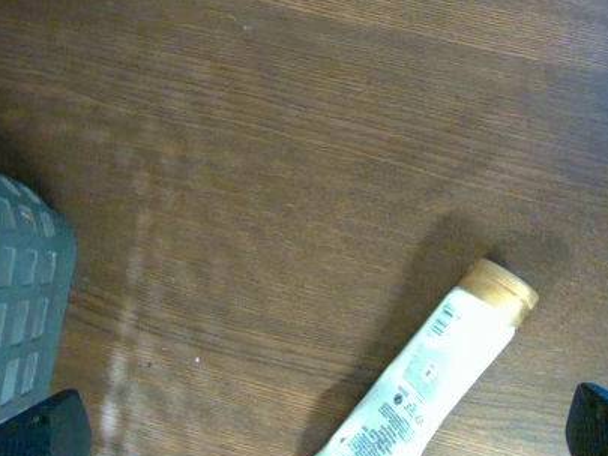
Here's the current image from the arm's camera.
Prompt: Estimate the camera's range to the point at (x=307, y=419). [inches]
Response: 13.7

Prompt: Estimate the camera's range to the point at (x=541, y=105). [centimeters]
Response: 35.2

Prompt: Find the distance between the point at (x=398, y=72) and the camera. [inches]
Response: 14.4

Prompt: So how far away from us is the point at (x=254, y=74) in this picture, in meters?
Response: 0.378

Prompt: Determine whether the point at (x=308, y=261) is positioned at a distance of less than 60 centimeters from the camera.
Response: yes

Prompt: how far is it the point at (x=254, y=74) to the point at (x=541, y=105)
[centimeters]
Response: 21.5

